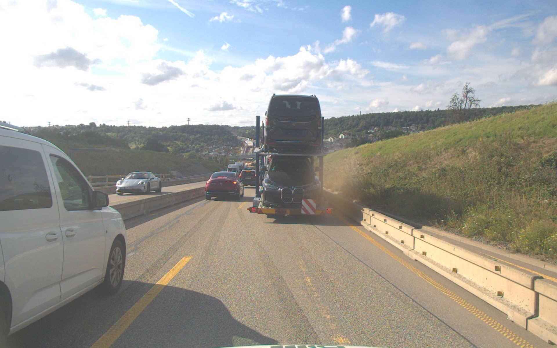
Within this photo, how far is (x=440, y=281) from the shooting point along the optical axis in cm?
655

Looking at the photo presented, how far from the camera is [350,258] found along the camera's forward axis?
27.1 ft

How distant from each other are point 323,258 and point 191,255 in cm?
242

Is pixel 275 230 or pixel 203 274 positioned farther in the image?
pixel 275 230

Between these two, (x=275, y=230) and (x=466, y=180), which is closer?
(x=275, y=230)

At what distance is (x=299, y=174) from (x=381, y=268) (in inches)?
283

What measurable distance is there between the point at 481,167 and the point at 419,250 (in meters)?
13.7

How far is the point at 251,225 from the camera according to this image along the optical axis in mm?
13511

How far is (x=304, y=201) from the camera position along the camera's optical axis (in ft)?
44.0

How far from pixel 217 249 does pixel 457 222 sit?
6.48 metres

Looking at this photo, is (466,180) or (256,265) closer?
(256,265)

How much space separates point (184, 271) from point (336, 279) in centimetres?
232

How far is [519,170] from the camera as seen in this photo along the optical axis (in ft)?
62.2

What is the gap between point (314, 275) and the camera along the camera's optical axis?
22.9 feet

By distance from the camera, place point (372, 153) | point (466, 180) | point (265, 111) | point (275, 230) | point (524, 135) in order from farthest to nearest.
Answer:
point (372, 153) → point (524, 135) → point (466, 180) → point (265, 111) → point (275, 230)

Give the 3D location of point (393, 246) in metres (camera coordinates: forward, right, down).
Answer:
(9.61, 2.27, 1.47)

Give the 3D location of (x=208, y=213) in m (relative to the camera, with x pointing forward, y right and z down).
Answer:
(17.13, -2.74, 1.47)

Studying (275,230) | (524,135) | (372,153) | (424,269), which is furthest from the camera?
(372,153)

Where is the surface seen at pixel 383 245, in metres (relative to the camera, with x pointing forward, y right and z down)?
(9.94, 2.14, 1.50)

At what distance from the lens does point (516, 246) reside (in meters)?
8.76

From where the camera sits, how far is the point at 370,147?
7650cm

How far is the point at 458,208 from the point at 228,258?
7.42 metres

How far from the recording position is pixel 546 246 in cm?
832
